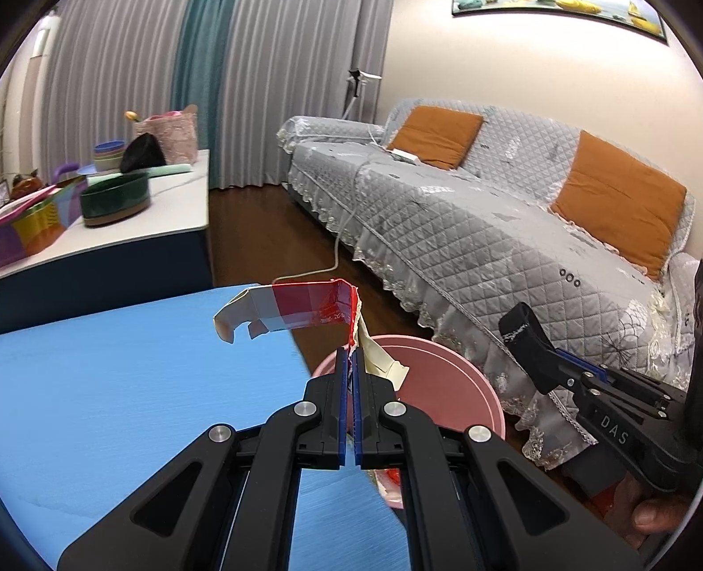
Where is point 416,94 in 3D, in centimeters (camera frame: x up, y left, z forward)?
(139.8, -47.6, 159.9)

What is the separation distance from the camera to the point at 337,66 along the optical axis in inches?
68.73

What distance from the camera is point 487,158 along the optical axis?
1123 mm

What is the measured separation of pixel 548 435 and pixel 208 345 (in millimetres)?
646

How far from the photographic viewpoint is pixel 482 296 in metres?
0.560

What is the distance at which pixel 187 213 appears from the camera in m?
0.356

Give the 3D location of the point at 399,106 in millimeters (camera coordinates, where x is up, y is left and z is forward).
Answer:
(1275, -344, 1620)

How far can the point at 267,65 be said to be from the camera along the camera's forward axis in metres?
1.503

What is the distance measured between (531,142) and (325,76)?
5.620ft

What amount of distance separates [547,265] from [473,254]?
7.14 inches

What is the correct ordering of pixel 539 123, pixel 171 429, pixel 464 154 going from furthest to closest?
pixel 464 154, pixel 539 123, pixel 171 429

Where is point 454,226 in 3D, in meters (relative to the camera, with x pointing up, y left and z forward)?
(0.140, -0.243, 0.604)

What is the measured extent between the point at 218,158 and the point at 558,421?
2.351 meters

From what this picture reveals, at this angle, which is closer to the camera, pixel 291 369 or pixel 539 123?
pixel 291 369

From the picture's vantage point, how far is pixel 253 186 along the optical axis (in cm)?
205.2

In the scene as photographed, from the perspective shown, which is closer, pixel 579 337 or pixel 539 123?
pixel 579 337

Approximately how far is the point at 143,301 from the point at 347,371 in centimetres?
37.5

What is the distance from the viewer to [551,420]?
40.4 cm

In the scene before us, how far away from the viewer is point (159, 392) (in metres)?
0.214

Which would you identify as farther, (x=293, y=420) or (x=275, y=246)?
(x=275, y=246)

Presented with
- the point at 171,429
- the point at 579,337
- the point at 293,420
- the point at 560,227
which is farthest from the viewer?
the point at 560,227

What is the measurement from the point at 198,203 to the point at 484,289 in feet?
1.946

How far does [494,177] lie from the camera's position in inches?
43.29
